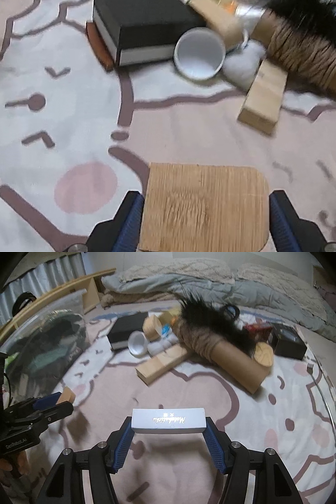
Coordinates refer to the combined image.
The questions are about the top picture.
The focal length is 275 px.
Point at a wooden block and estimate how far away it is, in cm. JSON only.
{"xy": [262, 98], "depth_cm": 25.3}
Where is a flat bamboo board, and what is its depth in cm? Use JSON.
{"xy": [206, 208], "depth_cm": 11.5}
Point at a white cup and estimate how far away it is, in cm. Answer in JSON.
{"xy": [199, 54], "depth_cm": 26.8}
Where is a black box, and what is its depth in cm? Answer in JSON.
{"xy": [139, 22], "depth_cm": 24.0}
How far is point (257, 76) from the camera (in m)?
0.276
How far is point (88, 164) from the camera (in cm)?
18.6
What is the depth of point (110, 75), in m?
0.261
